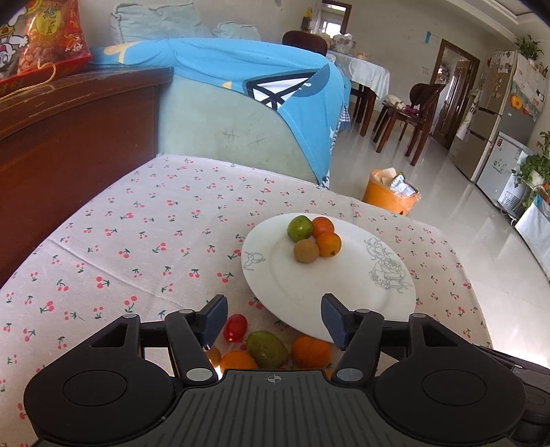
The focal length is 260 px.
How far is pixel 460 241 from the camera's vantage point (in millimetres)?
1288

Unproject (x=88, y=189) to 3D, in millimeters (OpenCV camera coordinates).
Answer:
(-270, -70, 293)

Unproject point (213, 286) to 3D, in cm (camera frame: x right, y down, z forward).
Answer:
(-6.2, 4.8, 24.8)

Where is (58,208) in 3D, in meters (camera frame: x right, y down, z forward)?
(-0.283, -0.038, 0.243)

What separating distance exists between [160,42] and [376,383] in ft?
1.822

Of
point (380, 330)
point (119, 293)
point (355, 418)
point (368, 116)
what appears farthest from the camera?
point (368, 116)

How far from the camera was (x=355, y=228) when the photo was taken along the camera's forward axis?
0.357 metres

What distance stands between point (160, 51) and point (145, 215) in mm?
323

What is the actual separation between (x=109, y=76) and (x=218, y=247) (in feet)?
0.916

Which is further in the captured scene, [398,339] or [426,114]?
[426,114]

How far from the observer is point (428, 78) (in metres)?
3.267

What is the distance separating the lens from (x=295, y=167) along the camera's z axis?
0.432 meters

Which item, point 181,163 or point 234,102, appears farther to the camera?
point 181,163

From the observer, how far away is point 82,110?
0.227m

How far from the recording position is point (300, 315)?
0.222 m

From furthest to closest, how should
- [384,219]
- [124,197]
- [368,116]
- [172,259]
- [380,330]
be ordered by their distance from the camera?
[368,116], [384,219], [124,197], [172,259], [380,330]

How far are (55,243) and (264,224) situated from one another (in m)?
0.267

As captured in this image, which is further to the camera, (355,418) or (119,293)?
(119,293)

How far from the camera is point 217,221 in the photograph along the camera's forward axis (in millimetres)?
324

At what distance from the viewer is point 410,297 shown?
259 millimetres

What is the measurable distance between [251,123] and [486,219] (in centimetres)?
230.7

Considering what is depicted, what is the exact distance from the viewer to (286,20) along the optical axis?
169.3 cm

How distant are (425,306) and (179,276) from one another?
0.954 ft
